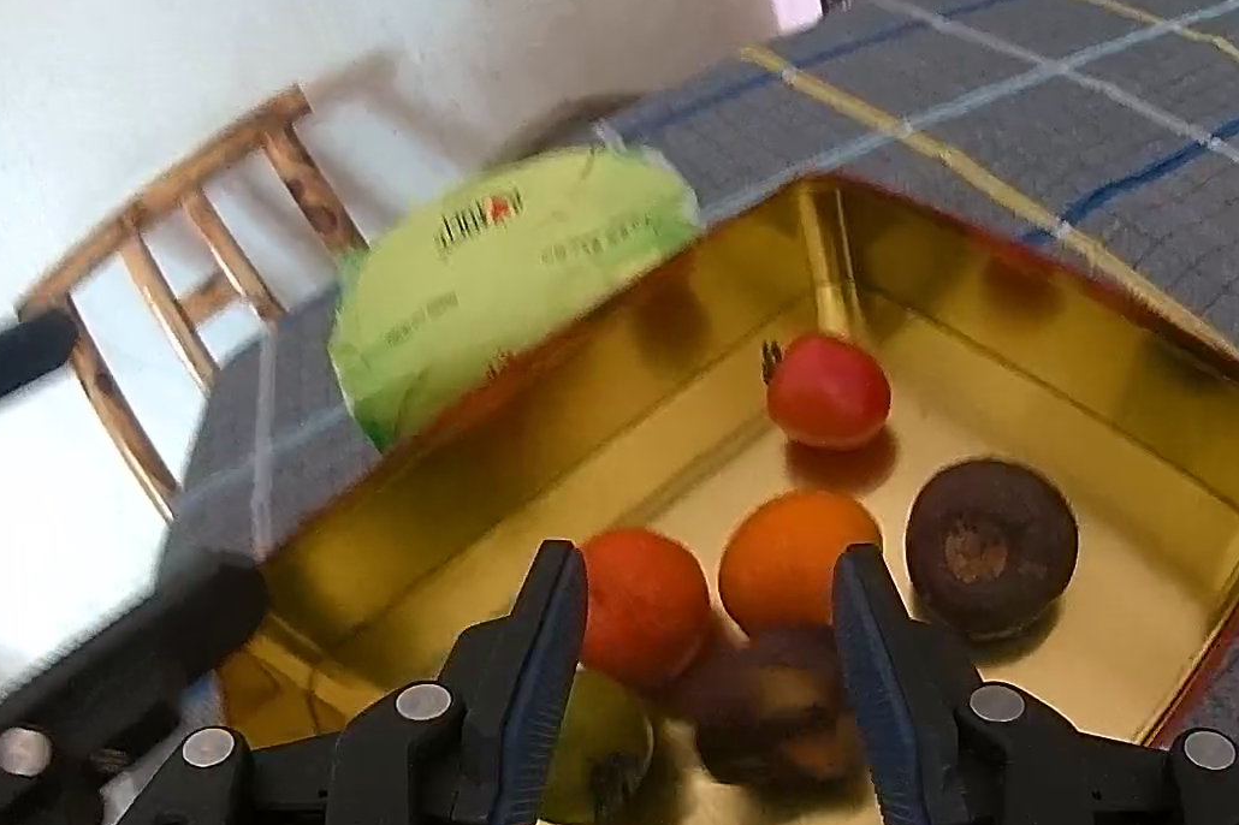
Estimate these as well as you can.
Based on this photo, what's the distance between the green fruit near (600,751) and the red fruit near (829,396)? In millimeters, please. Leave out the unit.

108

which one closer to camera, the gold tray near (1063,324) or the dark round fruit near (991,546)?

dark round fruit

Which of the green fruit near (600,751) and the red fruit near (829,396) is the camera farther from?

red fruit

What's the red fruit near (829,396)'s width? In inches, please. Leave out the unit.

1.4

